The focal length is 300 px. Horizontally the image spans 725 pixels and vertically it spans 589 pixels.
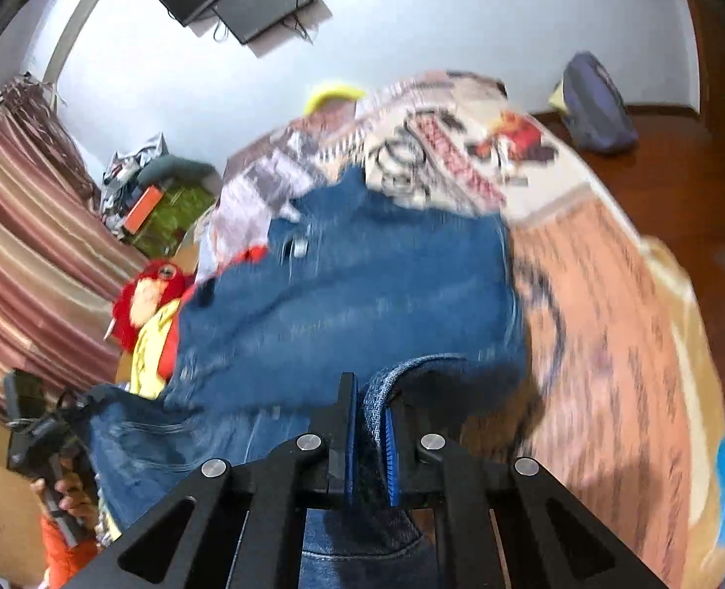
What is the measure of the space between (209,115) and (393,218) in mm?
1585

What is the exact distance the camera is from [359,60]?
1076 millimetres

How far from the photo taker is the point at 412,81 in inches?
22.47

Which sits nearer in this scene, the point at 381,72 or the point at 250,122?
the point at 381,72

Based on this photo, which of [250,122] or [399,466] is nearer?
[399,466]

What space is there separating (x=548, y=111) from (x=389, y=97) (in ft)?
3.60

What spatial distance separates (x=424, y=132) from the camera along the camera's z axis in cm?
47.3

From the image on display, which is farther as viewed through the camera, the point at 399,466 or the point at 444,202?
the point at 444,202

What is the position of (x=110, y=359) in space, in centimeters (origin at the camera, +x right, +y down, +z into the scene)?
(-151.2, 36.6, 132.4)

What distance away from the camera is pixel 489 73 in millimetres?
1030

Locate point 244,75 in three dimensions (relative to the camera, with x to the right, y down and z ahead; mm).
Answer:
(-578, -1092, 1134)

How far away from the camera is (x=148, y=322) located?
2.110 feet

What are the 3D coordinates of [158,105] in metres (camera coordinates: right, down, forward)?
(-1.180, -1.117, 1.209)

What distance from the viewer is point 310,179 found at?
2.026ft

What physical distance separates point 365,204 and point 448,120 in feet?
0.93

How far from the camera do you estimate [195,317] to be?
1.348 feet

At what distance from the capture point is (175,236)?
49.39 inches

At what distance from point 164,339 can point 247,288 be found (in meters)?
0.31

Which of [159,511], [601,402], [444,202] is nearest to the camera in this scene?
[159,511]

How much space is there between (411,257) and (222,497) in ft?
0.92

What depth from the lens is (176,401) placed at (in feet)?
1.11

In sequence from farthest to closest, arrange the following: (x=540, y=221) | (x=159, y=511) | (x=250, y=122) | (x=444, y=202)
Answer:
(x=250, y=122) → (x=444, y=202) → (x=540, y=221) → (x=159, y=511)

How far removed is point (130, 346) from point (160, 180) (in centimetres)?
115.9
